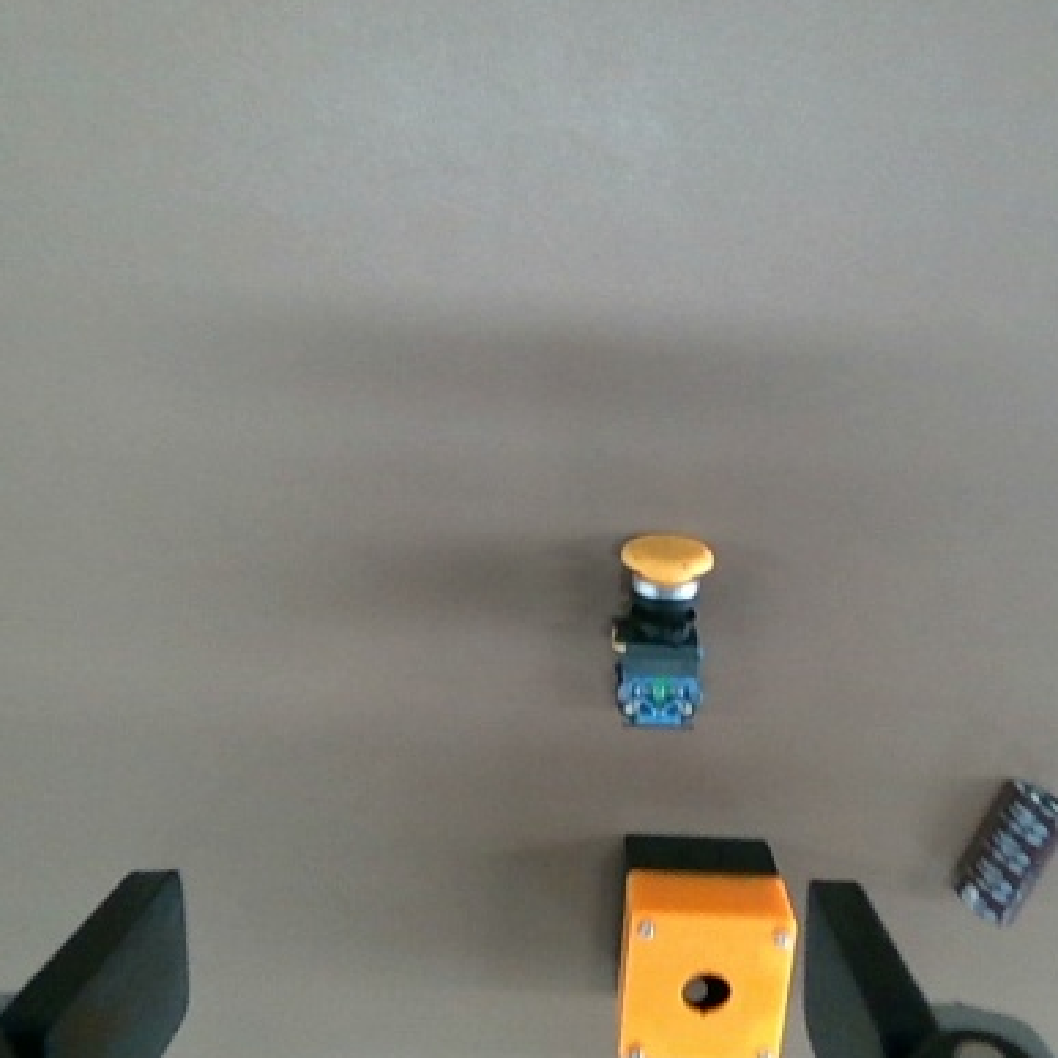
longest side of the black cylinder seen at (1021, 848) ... 6.4 centimeters.
